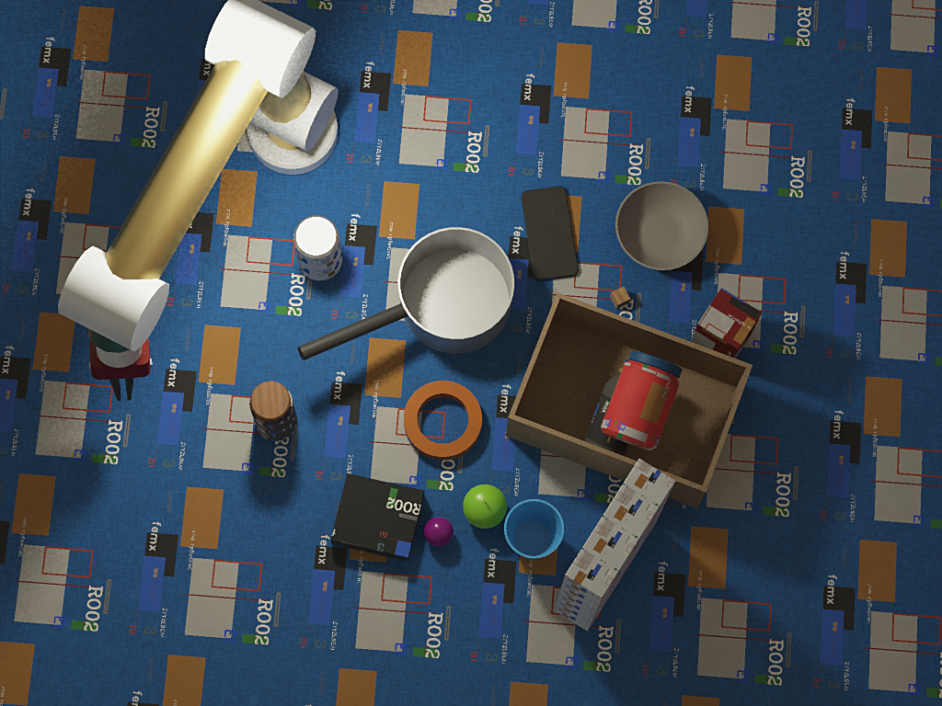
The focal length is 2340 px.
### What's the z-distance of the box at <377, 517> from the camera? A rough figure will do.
3.4 m

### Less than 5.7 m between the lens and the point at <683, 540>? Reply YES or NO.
YES

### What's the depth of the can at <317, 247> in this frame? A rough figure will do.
3.4 m

